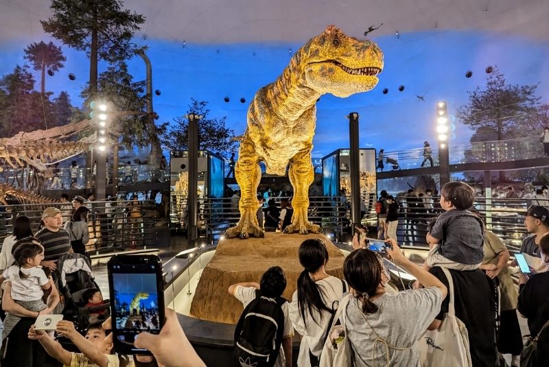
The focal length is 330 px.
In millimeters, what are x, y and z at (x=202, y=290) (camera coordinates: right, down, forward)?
(-653, 975, 2973)

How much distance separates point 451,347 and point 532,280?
0.64 meters

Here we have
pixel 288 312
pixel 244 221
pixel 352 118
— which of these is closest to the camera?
pixel 288 312

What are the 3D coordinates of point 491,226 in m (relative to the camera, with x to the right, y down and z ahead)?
(5.69, 1.13, 8.55)

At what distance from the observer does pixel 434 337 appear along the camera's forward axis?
1.49 meters

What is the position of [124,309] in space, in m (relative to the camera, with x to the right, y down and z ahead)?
(-0.48, 0.40, 1.04)

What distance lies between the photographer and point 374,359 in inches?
48.7

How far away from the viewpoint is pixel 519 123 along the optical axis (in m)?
19.6

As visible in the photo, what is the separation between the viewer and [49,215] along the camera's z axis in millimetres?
2854

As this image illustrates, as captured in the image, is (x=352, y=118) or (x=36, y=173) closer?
(x=352, y=118)

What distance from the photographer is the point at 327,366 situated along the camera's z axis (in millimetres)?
1358

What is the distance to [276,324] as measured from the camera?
158cm

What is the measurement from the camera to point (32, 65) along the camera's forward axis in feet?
77.3

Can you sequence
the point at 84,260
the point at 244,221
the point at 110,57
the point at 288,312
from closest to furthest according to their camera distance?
the point at 288,312 < the point at 84,260 < the point at 244,221 < the point at 110,57

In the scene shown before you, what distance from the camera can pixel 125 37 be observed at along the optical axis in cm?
1631

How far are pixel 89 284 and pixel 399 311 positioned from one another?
8.62ft

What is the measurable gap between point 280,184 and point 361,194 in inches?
214

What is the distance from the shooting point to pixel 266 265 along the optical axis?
3.00 m

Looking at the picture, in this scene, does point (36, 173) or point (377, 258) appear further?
point (36, 173)

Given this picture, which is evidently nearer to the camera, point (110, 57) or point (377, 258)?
point (377, 258)

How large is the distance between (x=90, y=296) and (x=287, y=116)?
2463 millimetres

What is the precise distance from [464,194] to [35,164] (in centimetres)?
1237

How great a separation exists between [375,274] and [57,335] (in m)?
2.10
